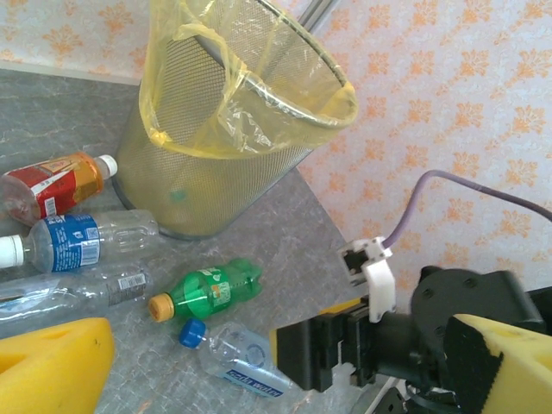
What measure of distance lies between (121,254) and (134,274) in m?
0.032

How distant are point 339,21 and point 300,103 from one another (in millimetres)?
393

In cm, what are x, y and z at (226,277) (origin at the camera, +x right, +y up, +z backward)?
(-5.9, -9.1, -44.4)

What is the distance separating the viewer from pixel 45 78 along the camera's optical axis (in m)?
0.531

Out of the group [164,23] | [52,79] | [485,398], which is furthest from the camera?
[52,79]

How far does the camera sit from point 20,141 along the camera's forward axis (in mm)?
447

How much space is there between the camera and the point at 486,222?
654 millimetres

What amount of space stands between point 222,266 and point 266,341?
11.3cm

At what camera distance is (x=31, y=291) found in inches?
12.29

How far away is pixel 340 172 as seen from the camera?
0.838 meters

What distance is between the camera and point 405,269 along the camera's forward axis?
0.769m

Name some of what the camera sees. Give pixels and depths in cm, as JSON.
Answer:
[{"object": "blue-label bottle", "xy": [78, 242], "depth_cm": 35.4}, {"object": "red-orange bottle", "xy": [51, 185], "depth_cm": 37.0}]

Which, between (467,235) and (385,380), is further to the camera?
(467,235)

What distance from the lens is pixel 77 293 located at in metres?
0.334

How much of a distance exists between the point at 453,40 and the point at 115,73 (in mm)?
654

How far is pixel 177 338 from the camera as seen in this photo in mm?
420

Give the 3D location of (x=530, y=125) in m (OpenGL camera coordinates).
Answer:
(0.453, 0.144, -0.589)

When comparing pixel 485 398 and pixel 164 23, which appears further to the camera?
pixel 164 23
